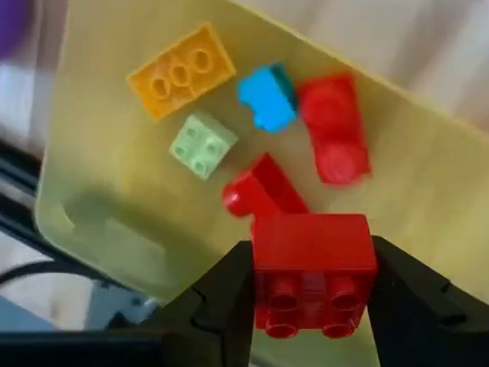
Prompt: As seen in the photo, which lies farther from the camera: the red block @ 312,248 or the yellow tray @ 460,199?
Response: yellow tray

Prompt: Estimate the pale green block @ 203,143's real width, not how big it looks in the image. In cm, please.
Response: 3.1

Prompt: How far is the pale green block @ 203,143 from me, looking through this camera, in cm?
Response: 23.2

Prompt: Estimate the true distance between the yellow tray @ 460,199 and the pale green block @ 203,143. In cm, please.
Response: 16.8

